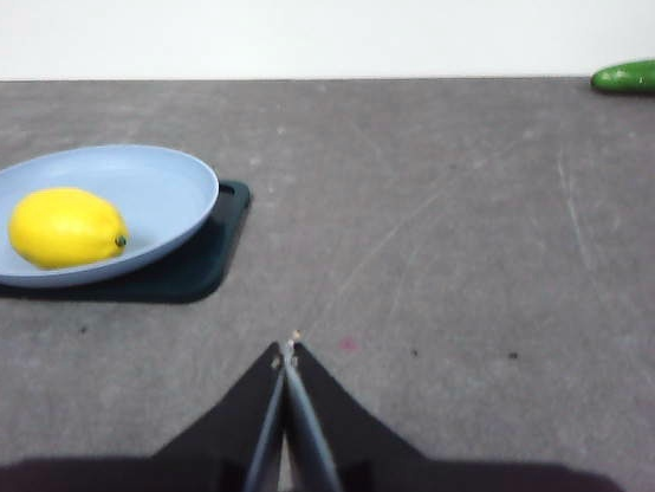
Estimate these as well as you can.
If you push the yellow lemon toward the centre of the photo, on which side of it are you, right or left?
left

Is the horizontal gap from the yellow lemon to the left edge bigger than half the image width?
no

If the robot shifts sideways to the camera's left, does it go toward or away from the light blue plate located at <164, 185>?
toward

